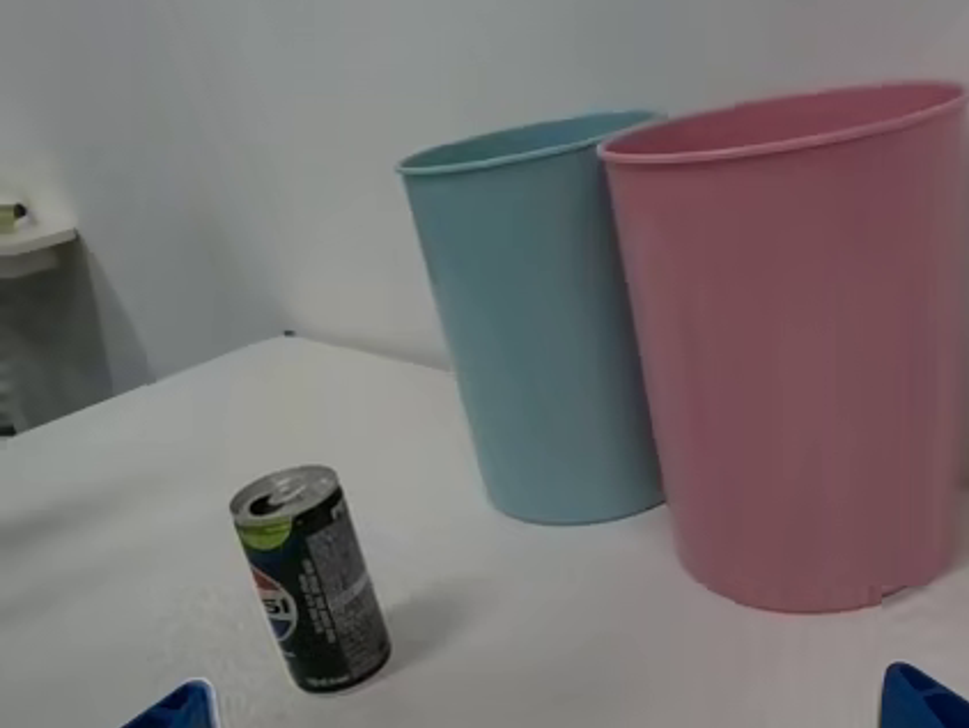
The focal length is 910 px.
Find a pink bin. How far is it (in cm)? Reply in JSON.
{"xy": [797, 313], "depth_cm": 37.3}
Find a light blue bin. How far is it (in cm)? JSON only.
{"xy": [522, 258], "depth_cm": 48.2}
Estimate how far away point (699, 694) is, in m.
0.400
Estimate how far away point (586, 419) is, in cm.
52.1
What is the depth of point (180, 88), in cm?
107.5
